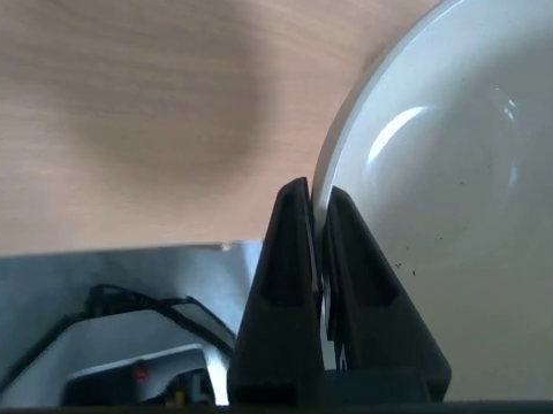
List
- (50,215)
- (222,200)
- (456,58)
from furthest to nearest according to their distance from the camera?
(222,200)
(50,215)
(456,58)

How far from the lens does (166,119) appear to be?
194 mm

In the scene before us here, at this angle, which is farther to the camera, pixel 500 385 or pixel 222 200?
pixel 222 200

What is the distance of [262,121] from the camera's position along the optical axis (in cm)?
23.1

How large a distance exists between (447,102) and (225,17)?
14.0 cm

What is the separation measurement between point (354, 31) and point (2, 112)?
24.2cm

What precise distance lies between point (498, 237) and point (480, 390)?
0.207 feet

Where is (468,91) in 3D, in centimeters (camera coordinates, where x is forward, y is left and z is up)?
(13.8, -7.2, 4.4)

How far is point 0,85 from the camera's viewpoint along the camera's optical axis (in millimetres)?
153

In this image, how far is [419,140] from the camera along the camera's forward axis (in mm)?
144

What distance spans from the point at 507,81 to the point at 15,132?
0.640 ft

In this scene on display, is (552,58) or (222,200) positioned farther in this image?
(222,200)

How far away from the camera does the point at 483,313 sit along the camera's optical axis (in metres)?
0.148

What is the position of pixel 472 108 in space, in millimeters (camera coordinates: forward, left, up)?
(143, -77, 39)

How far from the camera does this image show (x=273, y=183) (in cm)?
23.4

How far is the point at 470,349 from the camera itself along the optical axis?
14.1 cm

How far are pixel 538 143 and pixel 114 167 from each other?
0.608ft

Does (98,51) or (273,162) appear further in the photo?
(273,162)

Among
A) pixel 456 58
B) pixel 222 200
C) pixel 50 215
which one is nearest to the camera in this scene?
pixel 456 58

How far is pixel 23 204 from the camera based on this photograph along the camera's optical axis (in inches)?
6.08

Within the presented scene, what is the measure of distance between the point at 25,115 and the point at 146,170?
0.054 metres

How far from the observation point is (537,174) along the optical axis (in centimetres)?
15.1

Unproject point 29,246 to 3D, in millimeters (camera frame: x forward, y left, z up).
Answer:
(155, 101, -16)
